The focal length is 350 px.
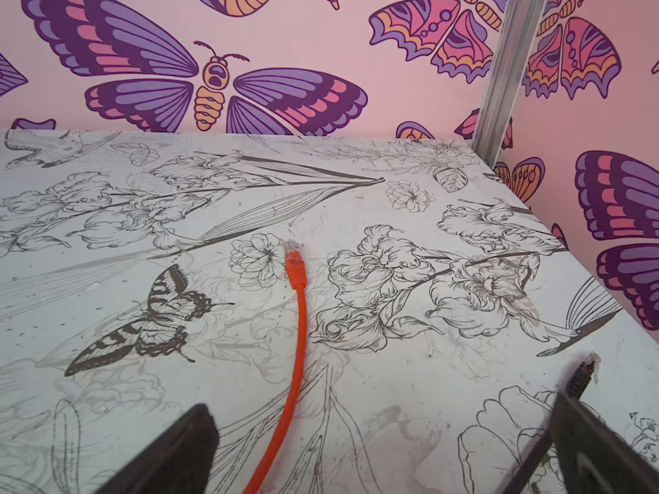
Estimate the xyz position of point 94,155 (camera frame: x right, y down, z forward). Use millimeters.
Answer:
(-252, -96, 424)

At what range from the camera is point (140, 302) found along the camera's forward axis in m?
0.27

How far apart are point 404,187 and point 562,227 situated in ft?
0.67

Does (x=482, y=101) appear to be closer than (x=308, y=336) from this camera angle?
No

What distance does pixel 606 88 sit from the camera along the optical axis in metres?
0.32

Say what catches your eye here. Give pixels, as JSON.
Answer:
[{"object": "limp orange cable", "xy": [299, 351]}]

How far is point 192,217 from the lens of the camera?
0.34m

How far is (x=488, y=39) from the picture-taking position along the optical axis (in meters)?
0.45

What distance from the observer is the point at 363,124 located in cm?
50.5

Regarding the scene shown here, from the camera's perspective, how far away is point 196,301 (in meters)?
0.27

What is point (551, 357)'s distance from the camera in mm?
231

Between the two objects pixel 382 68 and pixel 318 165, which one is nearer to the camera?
pixel 318 165

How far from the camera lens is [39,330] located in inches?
9.87

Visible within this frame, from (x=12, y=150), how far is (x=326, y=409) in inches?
17.16

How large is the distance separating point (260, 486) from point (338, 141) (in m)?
0.40

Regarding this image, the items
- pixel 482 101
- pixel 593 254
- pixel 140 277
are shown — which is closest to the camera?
pixel 140 277

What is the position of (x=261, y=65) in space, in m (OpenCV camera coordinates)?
(-0.083, -0.219, 0.452)

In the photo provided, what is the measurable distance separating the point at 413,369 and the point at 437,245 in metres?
0.13
